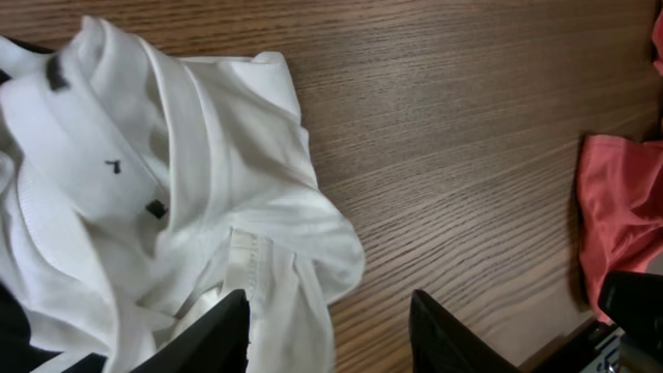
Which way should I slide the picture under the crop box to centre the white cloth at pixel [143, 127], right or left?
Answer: right
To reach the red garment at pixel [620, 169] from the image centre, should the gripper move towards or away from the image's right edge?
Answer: towards
